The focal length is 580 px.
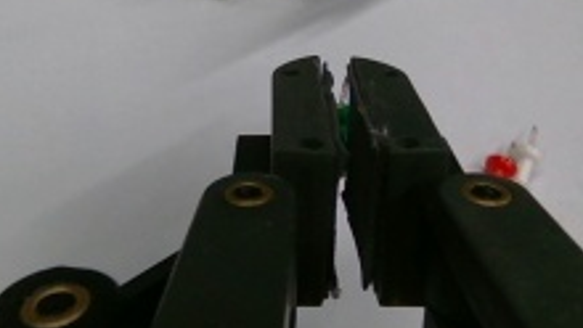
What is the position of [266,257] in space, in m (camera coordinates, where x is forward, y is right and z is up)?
(0.064, -0.003, -0.010)

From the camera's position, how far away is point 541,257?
6.4 cm

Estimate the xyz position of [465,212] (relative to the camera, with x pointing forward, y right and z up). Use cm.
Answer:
(7.1, 2.1, -0.6)

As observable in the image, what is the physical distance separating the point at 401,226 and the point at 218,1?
0.369ft

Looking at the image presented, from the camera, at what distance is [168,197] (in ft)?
0.462

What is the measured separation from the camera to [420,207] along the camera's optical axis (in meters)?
0.082

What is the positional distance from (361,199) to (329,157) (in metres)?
0.013

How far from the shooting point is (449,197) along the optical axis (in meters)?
0.074

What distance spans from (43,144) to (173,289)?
9.4 cm

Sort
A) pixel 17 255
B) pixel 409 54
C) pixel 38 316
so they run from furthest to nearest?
pixel 409 54 > pixel 17 255 > pixel 38 316

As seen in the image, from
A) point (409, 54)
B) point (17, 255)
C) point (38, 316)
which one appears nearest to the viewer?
point (38, 316)

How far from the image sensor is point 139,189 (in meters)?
0.140

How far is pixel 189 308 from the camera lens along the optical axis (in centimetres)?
5.8

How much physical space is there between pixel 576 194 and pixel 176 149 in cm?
11.6

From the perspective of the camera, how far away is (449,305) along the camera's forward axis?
3.04 inches

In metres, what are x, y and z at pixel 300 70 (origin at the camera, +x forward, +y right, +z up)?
(0.101, 0.002, 0.017)

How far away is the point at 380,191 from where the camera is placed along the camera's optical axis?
8.2 centimetres

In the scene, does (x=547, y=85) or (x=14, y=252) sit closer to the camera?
(x=14, y=252)

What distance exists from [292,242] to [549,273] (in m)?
0.028

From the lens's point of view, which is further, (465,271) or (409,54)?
(409,54)

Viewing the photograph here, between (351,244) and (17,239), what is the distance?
0.075 meters

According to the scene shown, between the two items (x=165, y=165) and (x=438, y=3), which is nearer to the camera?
(x=165, y=165)

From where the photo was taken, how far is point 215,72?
6.28 inches
